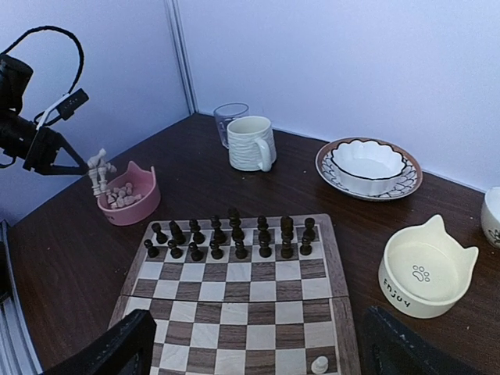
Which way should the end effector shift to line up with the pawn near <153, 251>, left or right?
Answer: left
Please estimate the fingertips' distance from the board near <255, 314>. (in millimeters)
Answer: 200 millimeters
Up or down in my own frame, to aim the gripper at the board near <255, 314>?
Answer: down
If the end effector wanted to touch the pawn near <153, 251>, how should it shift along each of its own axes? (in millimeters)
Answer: 145 millimeters left, then 140 millimeters down, then 220 millimeters forward
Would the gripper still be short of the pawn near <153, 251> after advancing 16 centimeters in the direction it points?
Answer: yes
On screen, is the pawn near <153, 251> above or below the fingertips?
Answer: above
